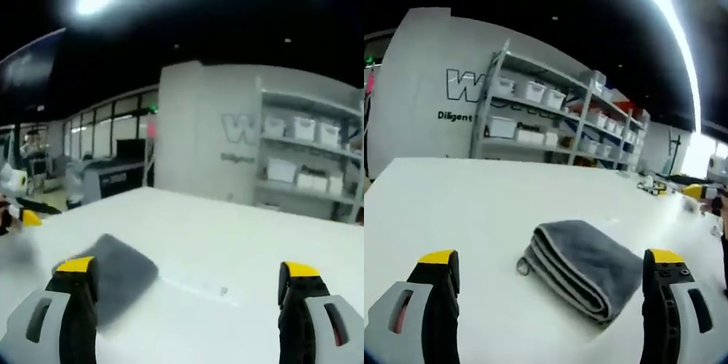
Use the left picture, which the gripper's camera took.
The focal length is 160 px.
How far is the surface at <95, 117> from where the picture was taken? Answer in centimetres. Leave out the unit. 415.4
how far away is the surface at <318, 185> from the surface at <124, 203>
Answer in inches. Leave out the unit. 85.9
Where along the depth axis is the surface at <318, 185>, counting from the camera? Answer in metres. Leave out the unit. 1.529
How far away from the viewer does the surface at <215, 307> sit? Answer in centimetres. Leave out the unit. 23.1
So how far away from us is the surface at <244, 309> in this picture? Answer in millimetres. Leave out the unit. 217
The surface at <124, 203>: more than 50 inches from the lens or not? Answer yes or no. no
